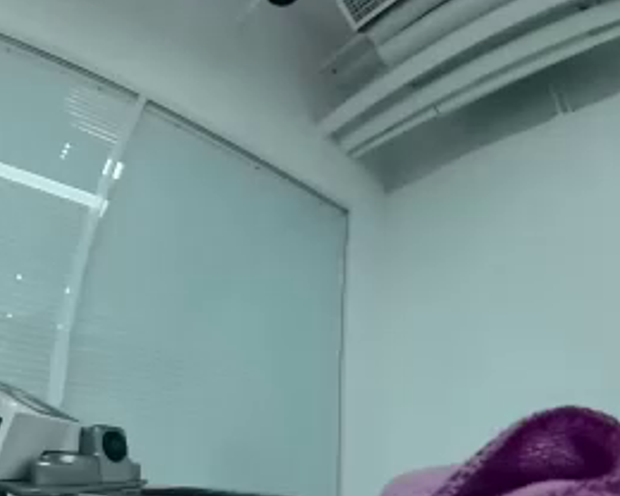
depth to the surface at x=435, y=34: 1.4 m
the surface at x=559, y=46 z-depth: 1.3 m
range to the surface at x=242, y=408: 1.3 m
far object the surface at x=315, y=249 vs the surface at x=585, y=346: the surface at x=315, y=249
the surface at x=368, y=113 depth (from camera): 1.9 m
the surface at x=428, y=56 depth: 1.5 m
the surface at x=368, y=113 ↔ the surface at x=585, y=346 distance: 1.5 m
